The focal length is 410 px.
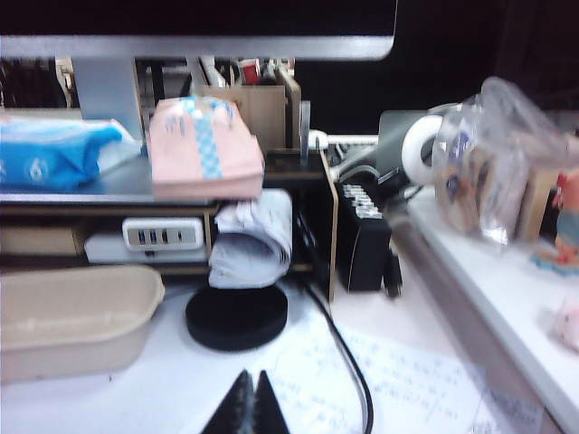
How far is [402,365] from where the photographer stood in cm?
35.8

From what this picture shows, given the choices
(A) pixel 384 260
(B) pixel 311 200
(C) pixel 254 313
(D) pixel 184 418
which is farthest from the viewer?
(B) pixel 311 200

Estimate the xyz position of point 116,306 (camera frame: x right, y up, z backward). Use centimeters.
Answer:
(-17.8, -9.0, -41.3)

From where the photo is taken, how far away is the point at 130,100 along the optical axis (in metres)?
0.513

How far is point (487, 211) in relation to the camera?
0.438m

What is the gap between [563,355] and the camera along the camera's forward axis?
0.294 meters

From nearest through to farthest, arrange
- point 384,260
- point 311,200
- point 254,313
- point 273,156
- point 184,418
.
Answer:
point 184,418
point 254,313
point 384,260
point 311,200
point 273,156

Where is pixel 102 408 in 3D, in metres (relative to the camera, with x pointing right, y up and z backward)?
(-0.145, -0.146, -0.313)

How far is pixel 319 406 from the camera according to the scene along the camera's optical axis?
1.037 ft

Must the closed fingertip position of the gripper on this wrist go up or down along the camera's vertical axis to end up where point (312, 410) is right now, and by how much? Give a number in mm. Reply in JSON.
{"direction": "down", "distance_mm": 110}

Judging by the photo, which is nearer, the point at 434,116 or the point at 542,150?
the point at 542,150

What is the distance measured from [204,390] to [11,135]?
0.332m

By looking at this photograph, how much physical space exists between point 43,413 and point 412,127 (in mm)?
475

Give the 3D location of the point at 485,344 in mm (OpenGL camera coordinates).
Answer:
(177, -120, -384)

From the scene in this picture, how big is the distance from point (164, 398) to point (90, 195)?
20.5 centimetres

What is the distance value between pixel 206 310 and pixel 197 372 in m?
0.066

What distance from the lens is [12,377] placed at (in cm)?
32.7

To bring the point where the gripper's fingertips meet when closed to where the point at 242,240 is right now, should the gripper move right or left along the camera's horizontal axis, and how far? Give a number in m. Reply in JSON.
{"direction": "left", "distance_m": 0.044}

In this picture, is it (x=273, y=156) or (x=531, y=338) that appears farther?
(x=273, y=156)

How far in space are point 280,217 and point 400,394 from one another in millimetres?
189

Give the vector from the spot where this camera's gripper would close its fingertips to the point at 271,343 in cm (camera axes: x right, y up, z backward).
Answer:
(-1.2, -8.1, -28.6)

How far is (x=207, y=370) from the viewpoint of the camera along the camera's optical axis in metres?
0.350

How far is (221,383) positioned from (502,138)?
0.359 m

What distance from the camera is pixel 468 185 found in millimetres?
445

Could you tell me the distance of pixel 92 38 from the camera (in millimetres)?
398

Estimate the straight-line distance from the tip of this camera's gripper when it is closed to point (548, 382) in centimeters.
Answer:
27.9

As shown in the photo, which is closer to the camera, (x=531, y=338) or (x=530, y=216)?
(x=531, y=338)
